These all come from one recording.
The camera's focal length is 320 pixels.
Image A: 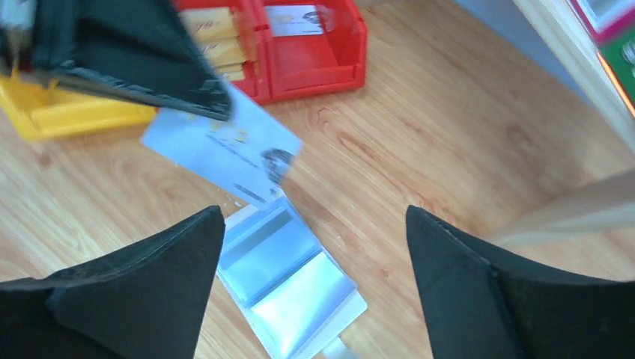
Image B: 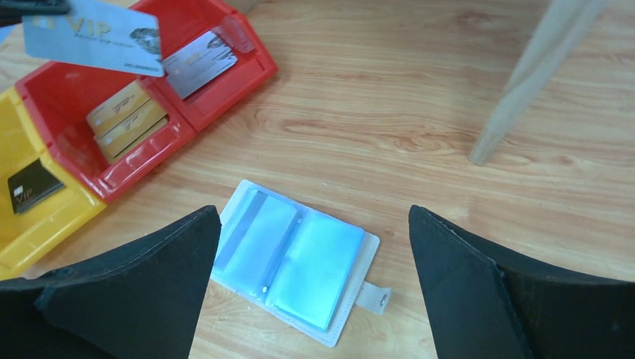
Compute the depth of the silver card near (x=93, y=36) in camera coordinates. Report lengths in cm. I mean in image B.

about 23.5 cm

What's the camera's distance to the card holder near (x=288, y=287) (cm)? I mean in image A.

about 31.3 cm

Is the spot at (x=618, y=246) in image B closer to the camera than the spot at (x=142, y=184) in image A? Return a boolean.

true

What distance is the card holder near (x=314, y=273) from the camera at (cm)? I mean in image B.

about 29.0 cm

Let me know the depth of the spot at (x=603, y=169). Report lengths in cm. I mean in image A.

about 47.3 cm

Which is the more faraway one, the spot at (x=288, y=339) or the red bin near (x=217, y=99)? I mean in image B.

the red bin near (x=217, y=99)

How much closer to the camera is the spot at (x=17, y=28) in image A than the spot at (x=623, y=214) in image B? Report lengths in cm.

17.5 cm

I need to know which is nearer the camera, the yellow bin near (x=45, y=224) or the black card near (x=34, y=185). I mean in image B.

the yellow bin

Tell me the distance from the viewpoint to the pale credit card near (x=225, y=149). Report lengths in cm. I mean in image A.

about 18.1 cm

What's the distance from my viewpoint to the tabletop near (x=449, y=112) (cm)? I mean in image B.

about 34.7 cm

